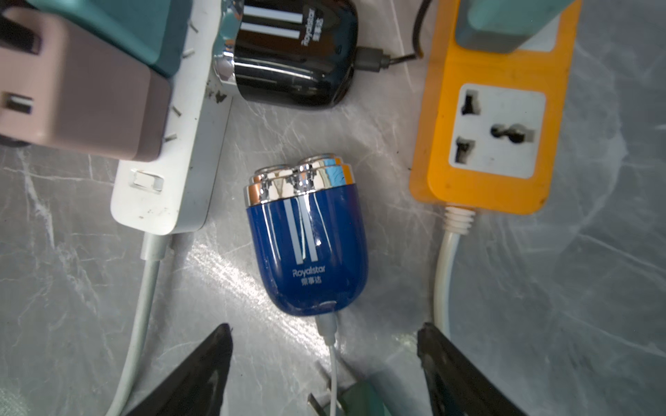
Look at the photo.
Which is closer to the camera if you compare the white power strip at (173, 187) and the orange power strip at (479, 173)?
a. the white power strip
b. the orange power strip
b.
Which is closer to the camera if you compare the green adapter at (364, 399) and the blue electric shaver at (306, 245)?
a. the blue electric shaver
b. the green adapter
a.
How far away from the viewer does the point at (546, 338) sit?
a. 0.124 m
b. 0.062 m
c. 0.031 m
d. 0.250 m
a.
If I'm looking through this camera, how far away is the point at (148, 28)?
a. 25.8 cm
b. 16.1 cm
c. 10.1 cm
c.
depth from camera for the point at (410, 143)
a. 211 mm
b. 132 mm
b.
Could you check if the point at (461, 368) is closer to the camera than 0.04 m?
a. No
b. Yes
a.
